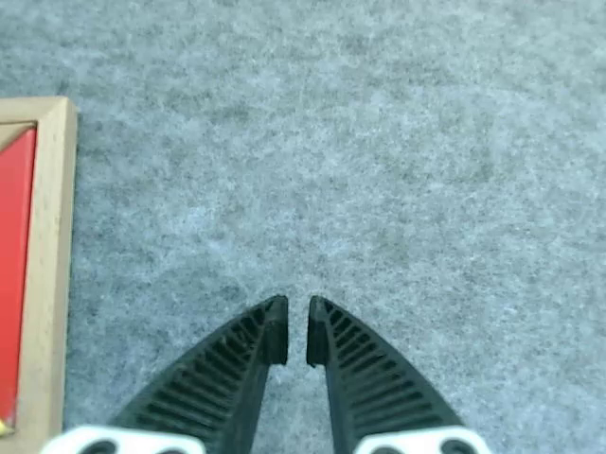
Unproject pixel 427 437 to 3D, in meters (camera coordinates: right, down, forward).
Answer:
(0.020, 0.036, 0.074)

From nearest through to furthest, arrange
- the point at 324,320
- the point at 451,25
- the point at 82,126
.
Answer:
the point at 324,320 → the point at 82,126 → the point at 451,25

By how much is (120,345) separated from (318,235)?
0.244 feet

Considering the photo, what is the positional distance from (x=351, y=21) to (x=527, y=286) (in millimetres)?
124

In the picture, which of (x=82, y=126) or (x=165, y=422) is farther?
(x=82, y=126)

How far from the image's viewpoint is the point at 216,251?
14.7cm

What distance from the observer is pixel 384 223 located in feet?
0.508

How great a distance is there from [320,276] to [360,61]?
0.089m

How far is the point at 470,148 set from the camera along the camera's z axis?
165 millimetres

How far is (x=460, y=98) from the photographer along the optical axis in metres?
0.171

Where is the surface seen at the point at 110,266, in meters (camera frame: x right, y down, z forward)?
(-0.069, 0.013, 0.145)

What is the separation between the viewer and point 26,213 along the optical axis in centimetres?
13.9

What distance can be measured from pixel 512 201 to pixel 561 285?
34mm

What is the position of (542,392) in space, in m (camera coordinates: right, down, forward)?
(0.077, 0.056, 0.144)

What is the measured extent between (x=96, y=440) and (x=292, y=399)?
0.249 feet

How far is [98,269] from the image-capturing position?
0.475 feet

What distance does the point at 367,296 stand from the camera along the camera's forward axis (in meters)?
0.148

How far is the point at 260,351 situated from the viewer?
102mm

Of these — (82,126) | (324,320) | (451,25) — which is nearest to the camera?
(324,320)

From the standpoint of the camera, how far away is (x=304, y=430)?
0.136 metres

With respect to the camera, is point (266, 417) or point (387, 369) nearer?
point (387, 369)

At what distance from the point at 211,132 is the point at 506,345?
130mm

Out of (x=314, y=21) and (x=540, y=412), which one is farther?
(x=314, y=21)
